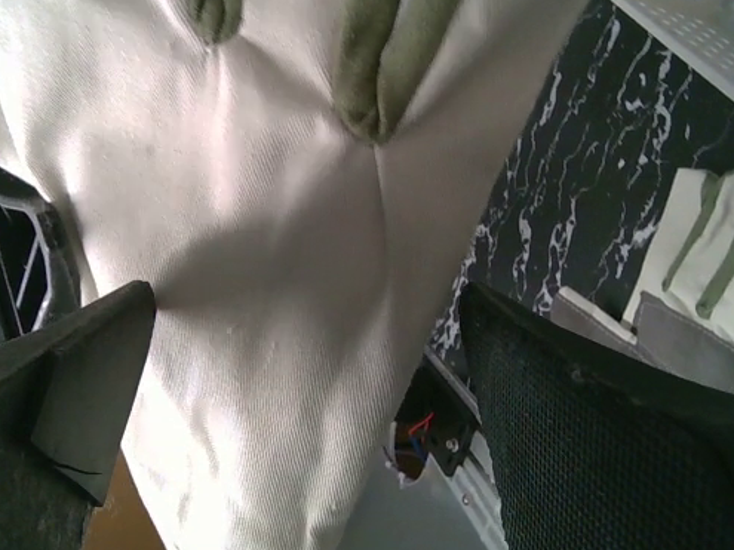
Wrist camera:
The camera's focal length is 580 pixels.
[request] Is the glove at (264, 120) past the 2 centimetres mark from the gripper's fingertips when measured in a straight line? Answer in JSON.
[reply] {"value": true}
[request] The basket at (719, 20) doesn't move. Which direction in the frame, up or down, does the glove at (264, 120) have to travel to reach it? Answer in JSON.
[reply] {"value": "up"}
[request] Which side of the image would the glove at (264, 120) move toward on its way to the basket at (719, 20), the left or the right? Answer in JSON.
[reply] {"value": "right"}
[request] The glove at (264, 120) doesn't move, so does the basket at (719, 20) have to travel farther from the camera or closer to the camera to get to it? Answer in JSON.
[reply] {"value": "closer"}
